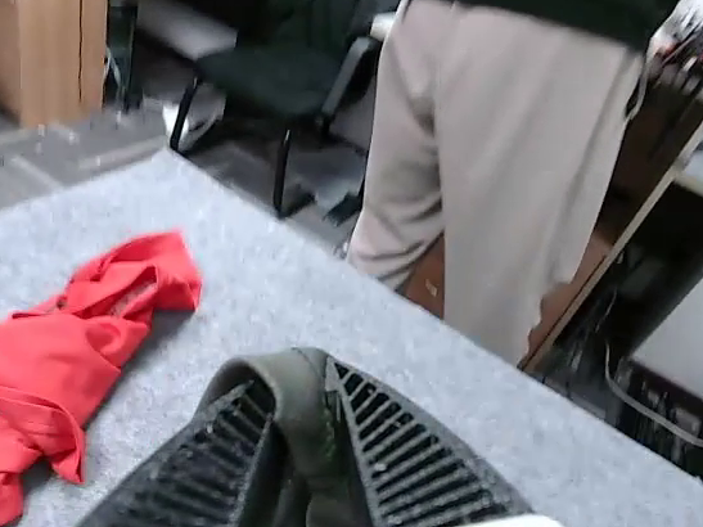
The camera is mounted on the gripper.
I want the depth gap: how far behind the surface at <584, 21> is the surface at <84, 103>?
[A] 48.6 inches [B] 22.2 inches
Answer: A
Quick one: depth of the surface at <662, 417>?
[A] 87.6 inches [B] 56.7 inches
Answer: B
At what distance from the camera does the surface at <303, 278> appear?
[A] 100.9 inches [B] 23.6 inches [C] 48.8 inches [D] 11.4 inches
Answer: B
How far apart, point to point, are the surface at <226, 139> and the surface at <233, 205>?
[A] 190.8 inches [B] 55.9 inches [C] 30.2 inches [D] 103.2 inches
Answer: B
